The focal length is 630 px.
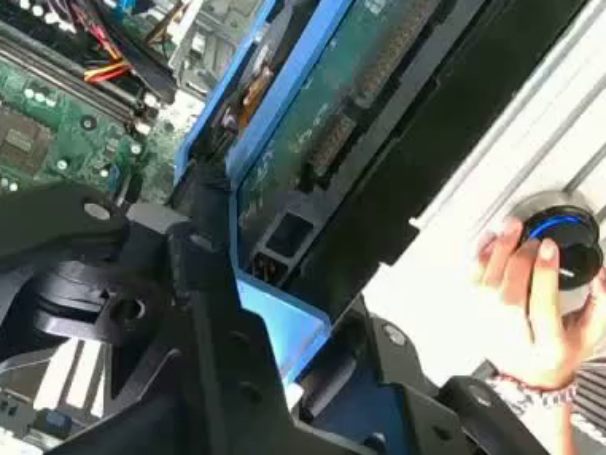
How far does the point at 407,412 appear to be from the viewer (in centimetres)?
9.6

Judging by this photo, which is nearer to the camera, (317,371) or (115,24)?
(317,371)

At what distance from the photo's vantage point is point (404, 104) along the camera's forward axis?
115mm

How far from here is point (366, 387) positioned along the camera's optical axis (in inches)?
4.44

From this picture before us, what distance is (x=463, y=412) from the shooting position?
0.116m

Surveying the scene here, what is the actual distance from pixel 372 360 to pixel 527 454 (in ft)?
0.095

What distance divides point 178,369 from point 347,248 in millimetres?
49

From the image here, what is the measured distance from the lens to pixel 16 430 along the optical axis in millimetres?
400

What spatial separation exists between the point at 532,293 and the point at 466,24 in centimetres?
41.6

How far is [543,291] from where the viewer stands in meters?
0.486

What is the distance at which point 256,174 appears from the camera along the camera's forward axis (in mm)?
145

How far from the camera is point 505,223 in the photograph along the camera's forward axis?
1.750ft

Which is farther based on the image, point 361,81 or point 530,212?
point 530,212

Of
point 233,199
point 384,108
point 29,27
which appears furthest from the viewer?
point 29,27

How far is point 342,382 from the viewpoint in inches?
4.88

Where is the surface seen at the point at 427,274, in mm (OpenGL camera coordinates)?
(103, -40, -551)

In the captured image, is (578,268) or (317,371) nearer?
(317,371)

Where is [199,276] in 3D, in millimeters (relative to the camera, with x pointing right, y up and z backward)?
(-18, -8, -106)

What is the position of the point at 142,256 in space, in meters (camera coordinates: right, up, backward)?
(-0.029, -0.005, -0.110)

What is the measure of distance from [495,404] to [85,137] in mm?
395

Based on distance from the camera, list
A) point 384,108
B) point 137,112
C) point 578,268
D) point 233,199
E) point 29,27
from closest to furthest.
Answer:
1. point 384,108
2. point 233,199
3. point 29,27
4. point 137,112
5. point 578,268

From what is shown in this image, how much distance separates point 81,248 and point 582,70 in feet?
1.518
